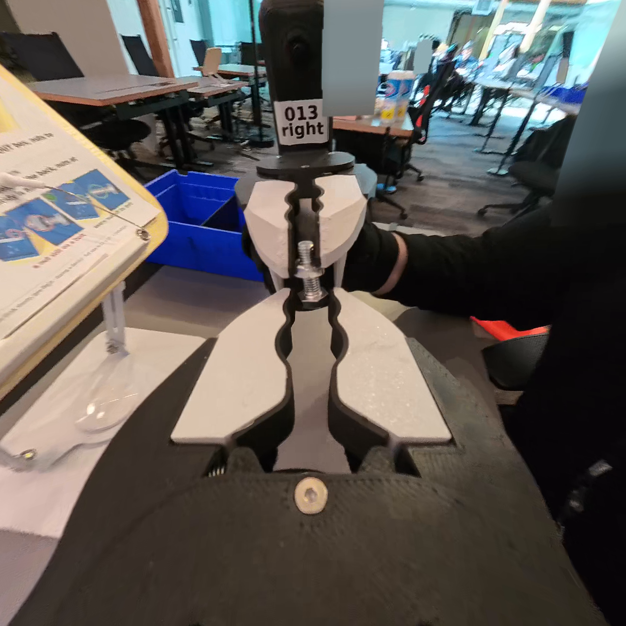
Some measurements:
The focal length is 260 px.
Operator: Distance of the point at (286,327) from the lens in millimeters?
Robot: 99 mm
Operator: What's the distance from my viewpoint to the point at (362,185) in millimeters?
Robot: 155 mm
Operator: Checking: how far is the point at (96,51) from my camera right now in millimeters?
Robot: 4126 mm
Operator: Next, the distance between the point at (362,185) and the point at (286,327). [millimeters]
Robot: 106 mm
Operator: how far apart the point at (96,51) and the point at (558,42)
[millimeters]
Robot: 6442 mm
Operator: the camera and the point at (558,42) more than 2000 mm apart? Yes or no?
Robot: yes
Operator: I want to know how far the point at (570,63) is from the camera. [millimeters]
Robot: 2836 mm
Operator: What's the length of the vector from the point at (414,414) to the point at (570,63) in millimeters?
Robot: 4755 mm
